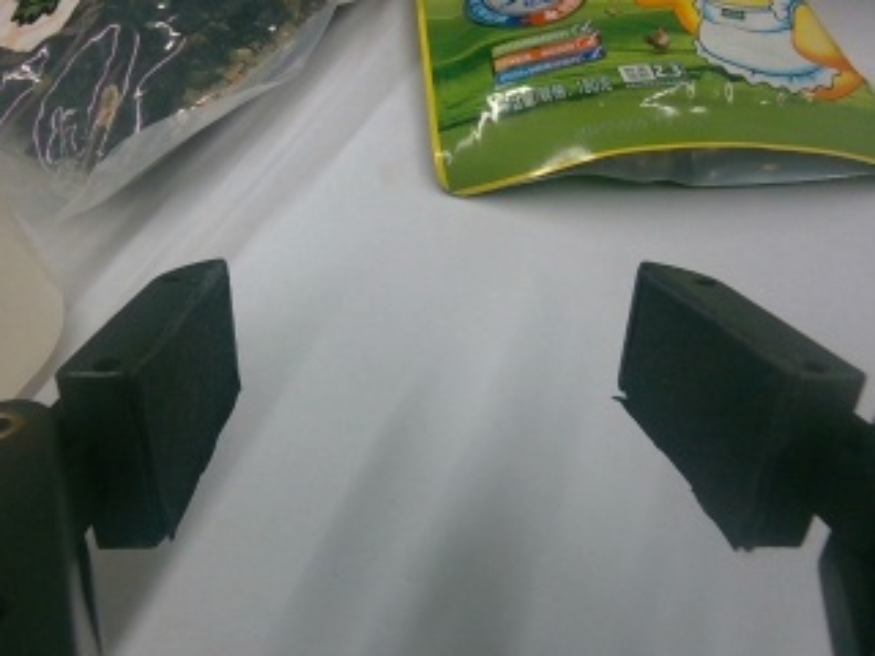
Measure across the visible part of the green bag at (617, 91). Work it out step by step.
True span ≈ 13.8 cm
Endpoints: (428, 99), (865, 82)
Apparent span = sqrt((865 - 428)^2 + (99 - 82)^2) = 437 px
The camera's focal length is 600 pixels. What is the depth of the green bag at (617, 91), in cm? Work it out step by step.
Distance = focal length * true span / apparent span = 600 * 13.8 / 437 = 18.9 cm
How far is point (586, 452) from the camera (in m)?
0.14
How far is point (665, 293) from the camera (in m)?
0.09
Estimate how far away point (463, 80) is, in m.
0.20
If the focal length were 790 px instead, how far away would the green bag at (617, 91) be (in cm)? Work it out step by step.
Distance = focal length * true span / apparent span = 790 * 13.8 / 437 = 24.9 cm
